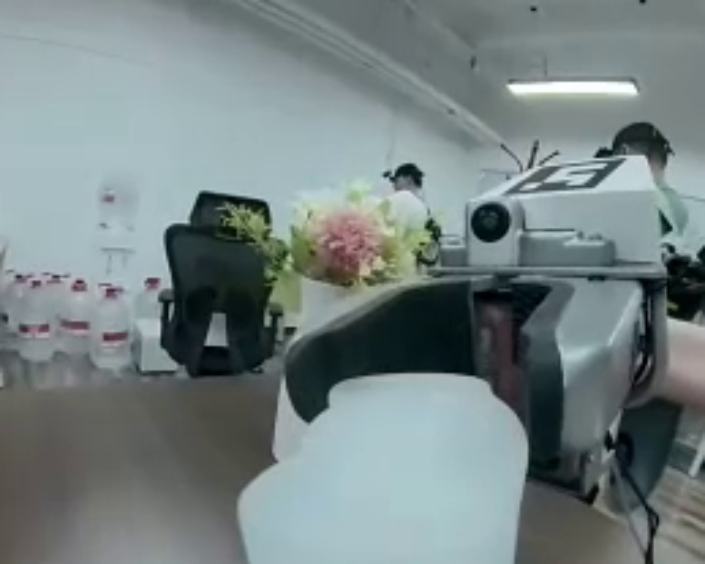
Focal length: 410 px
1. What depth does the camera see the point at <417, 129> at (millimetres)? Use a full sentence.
The distance from the camera to the point at <417, 129> is 4543 millimetres.
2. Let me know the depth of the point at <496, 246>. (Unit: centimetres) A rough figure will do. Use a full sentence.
From the lens, the point at <496, 246> is about 16 centimetres away.
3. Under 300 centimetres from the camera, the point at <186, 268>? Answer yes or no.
Yes.
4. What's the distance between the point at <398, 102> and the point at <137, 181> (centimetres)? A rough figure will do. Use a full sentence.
The actual distance between the point at <398, 102> and the point at <137, 181> is close to 271 centimetres.
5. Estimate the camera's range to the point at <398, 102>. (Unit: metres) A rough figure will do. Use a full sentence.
Along the camera's viewing axis, the point at <398, 102> is 4.32 metres out.
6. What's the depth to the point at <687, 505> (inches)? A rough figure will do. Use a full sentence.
In this image, the depth of the point at <687, 505> is roughly 77 inches.
